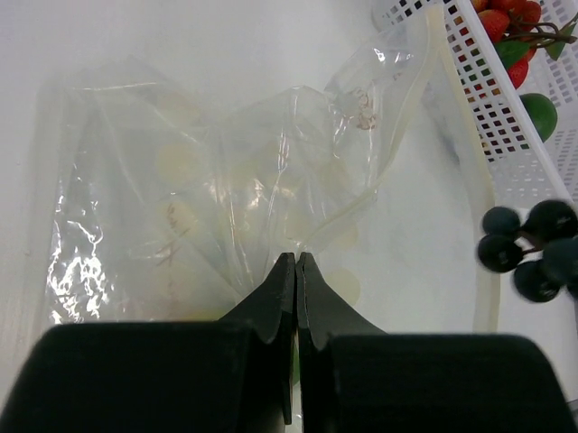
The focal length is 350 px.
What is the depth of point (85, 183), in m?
0.217
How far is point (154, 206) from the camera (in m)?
0.238
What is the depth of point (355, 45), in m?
0.360
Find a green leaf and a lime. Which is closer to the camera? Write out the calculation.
Green leaf: pixel (510, 51), depth ≈ 37.2 cm
Lime: pixel (540, 108), depth ≈ 43.0 cm
Comparison: 37.2 < 43.0
Closer: green leaf
